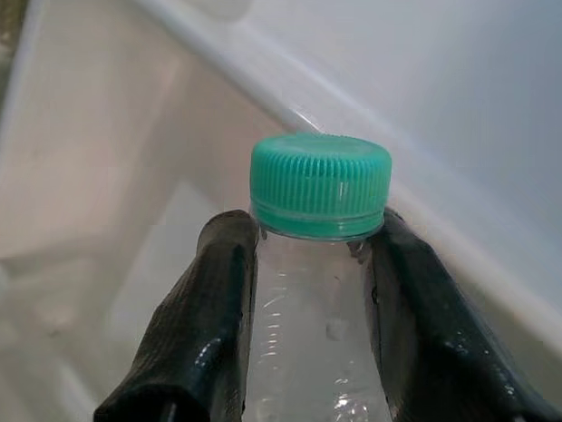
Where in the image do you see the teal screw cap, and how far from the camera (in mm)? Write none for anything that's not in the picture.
(320,186), 71 mm

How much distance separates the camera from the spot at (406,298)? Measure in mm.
64

